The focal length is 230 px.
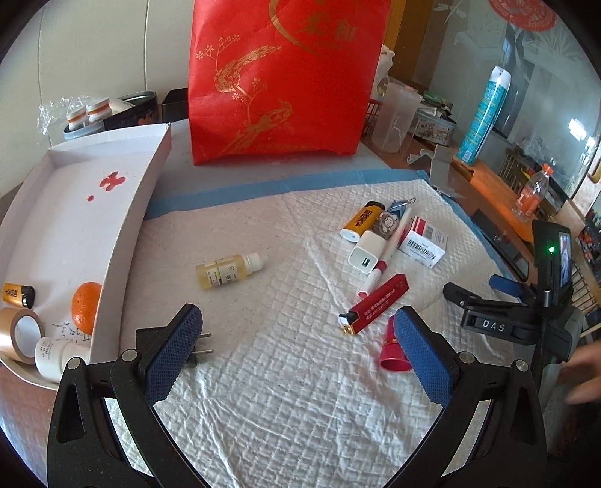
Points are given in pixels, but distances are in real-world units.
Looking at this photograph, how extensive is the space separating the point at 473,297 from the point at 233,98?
1.095 ft

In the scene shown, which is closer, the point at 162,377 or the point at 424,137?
the point at 162,377

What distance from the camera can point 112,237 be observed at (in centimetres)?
17.7

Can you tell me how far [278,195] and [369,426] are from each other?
256 millimetres

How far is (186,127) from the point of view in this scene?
0.364m

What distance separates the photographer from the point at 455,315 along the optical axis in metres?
0.196

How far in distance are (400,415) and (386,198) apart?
27.3cm

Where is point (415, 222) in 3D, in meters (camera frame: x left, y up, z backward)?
(-0.131, 0.026, -0.233)

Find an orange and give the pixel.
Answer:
(86, 308)

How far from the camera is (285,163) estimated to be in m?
0.331

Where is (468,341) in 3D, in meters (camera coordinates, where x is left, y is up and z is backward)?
(-0.176, -0.099, -0.176)

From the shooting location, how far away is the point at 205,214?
0.236 metres

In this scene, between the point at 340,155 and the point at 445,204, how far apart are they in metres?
0.201

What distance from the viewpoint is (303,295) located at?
19.3 cm

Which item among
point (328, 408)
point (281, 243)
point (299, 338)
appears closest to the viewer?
point (328, 408)

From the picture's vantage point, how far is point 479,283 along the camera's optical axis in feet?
0.755

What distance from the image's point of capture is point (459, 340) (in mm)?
176

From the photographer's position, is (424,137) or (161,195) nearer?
(161,195)
